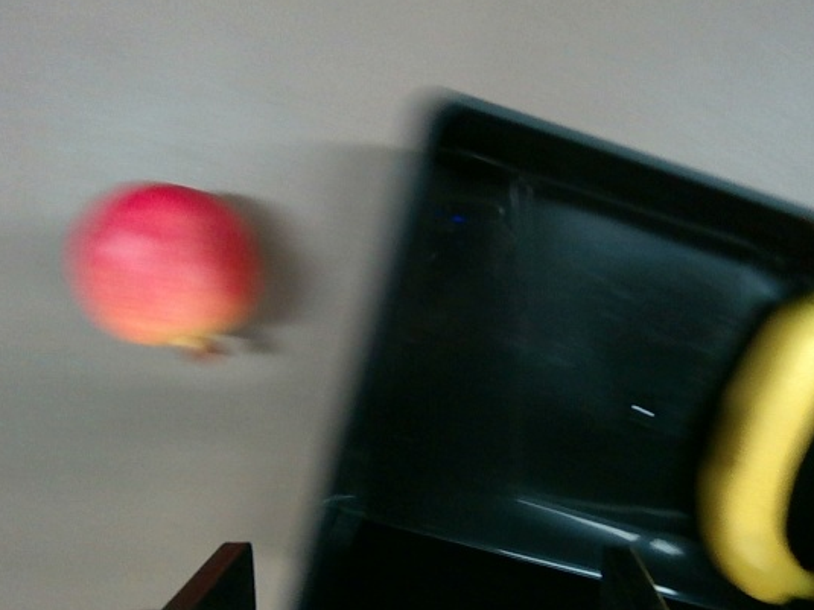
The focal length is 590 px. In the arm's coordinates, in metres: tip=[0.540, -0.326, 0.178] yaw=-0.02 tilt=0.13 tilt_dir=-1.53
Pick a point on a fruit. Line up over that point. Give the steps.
Fruit: pixel (163, 259)
Going straight down, the gripper lands at: (443, 395)
Error right in the picture ~ -0.116 m
Error up in the picture ~ 0.085 m
Picture right, in the arm's axes = (cos(yaw), sin(yaw)) = (cos(-0.02), sin(-0.02)) = (1.000, -0.020)
Picture up, in the arm's axes = (-sin(yaw), cos(yaw)) = (0.020, 1.000)
Move = error right * picture right + error up * picture up = -0.116 * (1.000, -0.020) + 0.085 * (0.020, 1.000) = (-0.114, 0.087) m
New position = tip + move = (0.540, -0.326) + (-0.114, 0.087) = (0.426, -0.239) m
Distance to move = sqrt((-0.114)**2 + 0.087**2) = 0.143 m
Lined up before the move (within 0.02 m)? 0.143 >= 0.02, so no
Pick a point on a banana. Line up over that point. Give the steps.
Banana: pixel (791, 370)
Going straight down, the gripper lands at: (443, 395)
Error right in the picture ~ 0.182 m
Error up in the picture ~ 0.019 m
Picture right, in the arm's axes = (cos(yaw), sin(yaw)) = (cos(-0.02), sin(-0.02)) = (1.000, -0.020)
Picture up, in the arm's axes = (-sin(yaw), cos(yaw)) = (0.020, 1.000)
Move = error right * picture right + error up * picture up = 0.182 * (1.000, -0.020) + 0.019 * (0.020, 1.000) = (0.182, 0.015) m
New position = tip + move = (0.540, -0.326) + (0.182, 0.015) = (0.722, -0.311) m
Distance to move = sqrt(0.182**2 + 0.015**2) = 0.183 m
Lined up before the move (within 0.02 m)? 0.183 >= 0.02, so no
